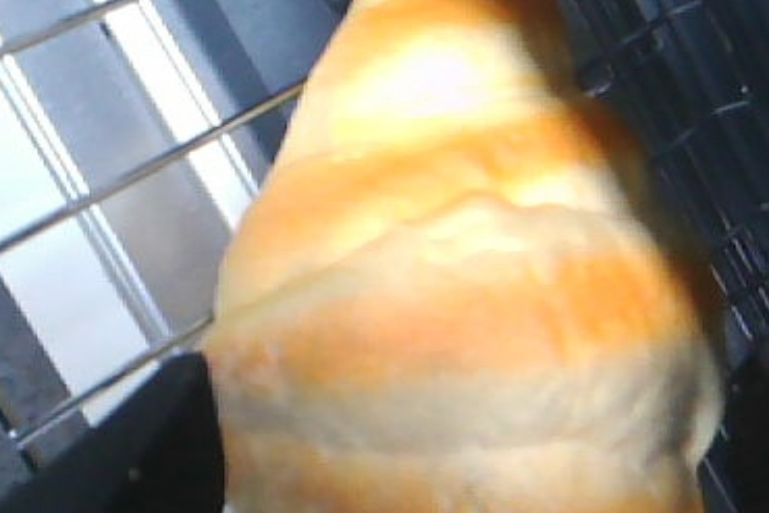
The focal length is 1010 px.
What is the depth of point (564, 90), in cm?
14.0
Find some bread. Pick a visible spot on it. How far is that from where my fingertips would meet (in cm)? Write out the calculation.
Where the fingertips would meet: pixel (491, 422), depth ≈ 11.7 cm
Bread: pixel (466, 374), depth ≈ 11.2 cm
Forward = object depth − fingertip depth = 11.2 − 11.7 = -0.5 cm
Right of the fingertips ≈ -0.3 cm
Down from the fingertips ≈ -0.7 cm
Straight-line distance = √(forward² + right² + down²) = √((-0.5)² + (-0.3)² + (-0.7)²) = 0.9 cm
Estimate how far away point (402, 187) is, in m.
0.12
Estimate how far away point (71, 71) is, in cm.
17.9
